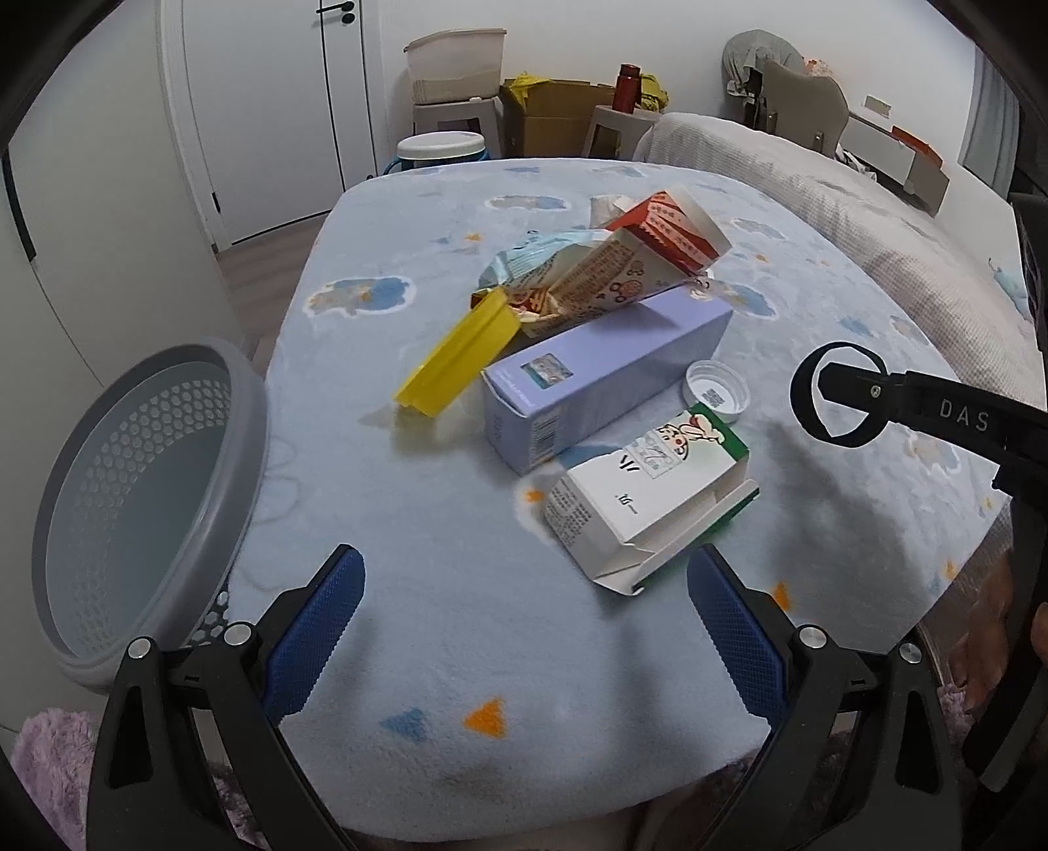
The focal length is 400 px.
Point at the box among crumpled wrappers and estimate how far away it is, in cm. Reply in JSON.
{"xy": [638, 258], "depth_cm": 15.7}
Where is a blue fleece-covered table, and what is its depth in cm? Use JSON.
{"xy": [457, 687], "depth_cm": 12.9}
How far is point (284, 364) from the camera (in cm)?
22.6
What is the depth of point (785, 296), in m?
0.299
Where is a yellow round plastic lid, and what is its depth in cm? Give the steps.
Pixel: (457, 361)
Endpoints: (409, 409), (510, 306)
Span in the image = √((510 − 409)² + (409 − 306)²) = 144 px
Physical span ≈ 6.1 cm
Distance from the camera = focal length × physical span ÷ span in the image = 400 × 6.1 ÷ 144 = 16.9 cm
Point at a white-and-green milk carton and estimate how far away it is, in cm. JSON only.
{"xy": [648, 497], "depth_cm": 14.7}
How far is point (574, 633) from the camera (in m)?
0.142
